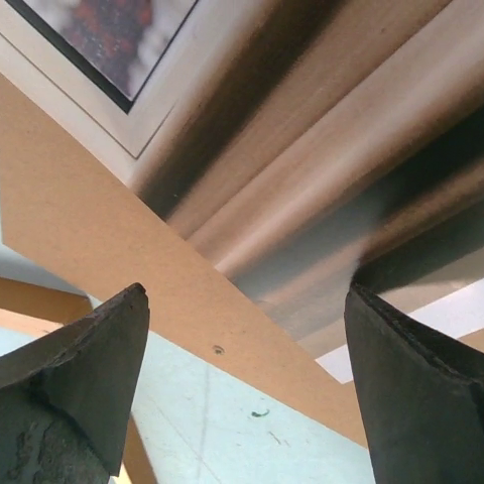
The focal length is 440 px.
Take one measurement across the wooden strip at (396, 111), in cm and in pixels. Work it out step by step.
True span ~ 2.4 cm
Opposite edges: (370, 74), (422, 146)
Apparent span = sqrt((422 - 370)**2 + (146 - 74)**2) = 89 px
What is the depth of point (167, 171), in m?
0.151
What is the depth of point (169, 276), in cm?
18.0
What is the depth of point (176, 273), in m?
0.177
